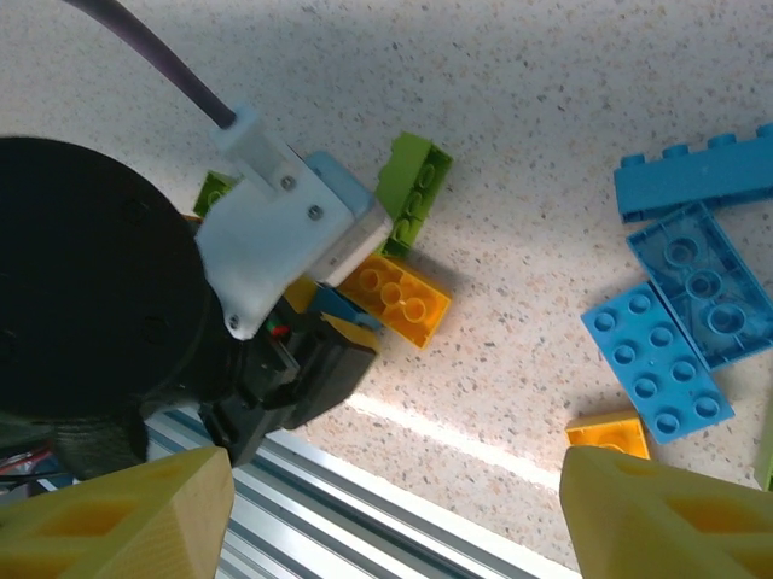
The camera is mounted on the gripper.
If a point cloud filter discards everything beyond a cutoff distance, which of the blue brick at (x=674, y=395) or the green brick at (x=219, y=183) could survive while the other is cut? The blue brick.
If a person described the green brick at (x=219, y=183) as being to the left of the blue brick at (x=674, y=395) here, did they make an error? No.
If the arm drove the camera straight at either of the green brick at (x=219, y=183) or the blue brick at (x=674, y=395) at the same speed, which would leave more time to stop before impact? The green brick.
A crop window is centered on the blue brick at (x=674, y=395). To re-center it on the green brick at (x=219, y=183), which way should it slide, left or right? Left.
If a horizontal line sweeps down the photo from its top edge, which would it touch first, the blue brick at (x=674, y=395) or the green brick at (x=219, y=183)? The green brick.
